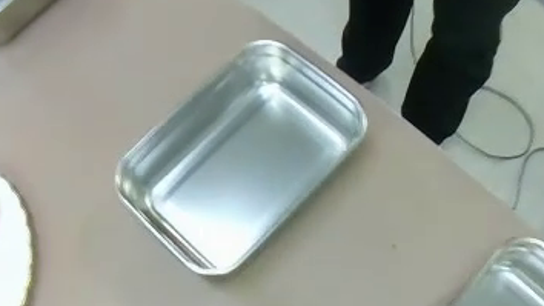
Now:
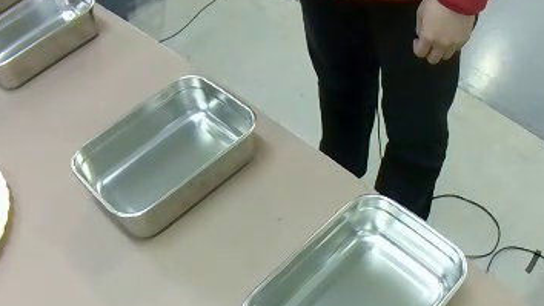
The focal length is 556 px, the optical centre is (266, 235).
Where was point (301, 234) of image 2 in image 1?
[423, 265]
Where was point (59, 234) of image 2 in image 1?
[104, 269]
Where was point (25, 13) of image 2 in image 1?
out of view
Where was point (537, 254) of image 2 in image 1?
out of view
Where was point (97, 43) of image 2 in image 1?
out of view
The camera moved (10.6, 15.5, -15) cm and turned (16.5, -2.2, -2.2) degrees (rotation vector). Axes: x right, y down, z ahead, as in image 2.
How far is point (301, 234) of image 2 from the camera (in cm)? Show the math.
Match in image 1: (423, 265)
Lens distortion: small
Without the rotation = (423, 265) rotated by (-16.5, 2.2, 2.2) degrees = (452, 441)
Shift in y = 441 − 234 = 207 px
Pixels from centre = 441 − 235 = 206 px
Depth = (focal length × move down − pixels from centre × move ahead) ÷ shift = (556 × 15.5 − 206 × (-15)) ÷ 207 = (8618 − (-3090)) ÷ 207 = 11708 ÷ 207 = 56.6 cm
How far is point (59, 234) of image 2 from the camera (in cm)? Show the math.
Match in image 1: (104, 269)
Lens distortion: too large to triangulate
Depth ≈ 58.8 cm
